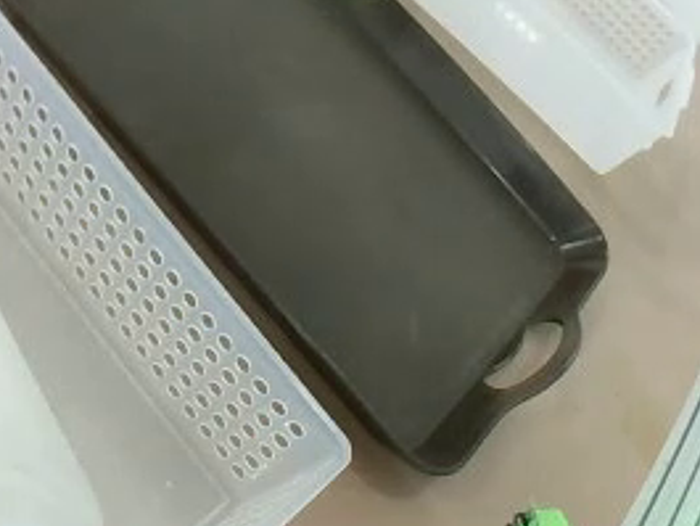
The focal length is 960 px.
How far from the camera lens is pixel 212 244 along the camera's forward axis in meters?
0.498

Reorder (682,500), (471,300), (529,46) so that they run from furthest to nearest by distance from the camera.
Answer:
(682,500) > (529,46) > (471,300)

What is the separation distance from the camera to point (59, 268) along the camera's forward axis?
1.432ft

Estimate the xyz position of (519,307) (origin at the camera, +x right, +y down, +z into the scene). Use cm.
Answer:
(11.0, 2.9, 61.6)

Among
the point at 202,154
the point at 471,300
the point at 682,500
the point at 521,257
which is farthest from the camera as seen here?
the point at 682,500

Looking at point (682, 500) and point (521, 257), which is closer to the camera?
point (521, 257)

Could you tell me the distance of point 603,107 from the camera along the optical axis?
73.1 cm

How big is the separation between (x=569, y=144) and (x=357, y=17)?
207mm

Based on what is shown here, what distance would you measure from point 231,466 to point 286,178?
19.4cm

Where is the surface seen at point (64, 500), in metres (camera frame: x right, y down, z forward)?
(-0.094, 0.080, 0.304)

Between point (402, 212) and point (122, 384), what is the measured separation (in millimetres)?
234

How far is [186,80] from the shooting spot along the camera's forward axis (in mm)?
553

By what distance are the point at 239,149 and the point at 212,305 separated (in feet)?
0.575

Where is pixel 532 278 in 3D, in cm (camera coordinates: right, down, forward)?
(12.4, 1.0, 63.9)

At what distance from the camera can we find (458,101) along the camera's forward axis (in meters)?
0.677

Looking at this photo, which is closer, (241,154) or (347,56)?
(241,154)

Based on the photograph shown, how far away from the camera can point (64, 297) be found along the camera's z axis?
43.5 centimetres

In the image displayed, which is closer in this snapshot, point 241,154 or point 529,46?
point 241,154

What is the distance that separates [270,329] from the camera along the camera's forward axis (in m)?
0.495

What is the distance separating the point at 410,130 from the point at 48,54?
0.837 ft

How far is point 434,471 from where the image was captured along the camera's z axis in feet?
1.565

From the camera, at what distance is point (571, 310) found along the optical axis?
2.009ft

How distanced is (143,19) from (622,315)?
0.395 m
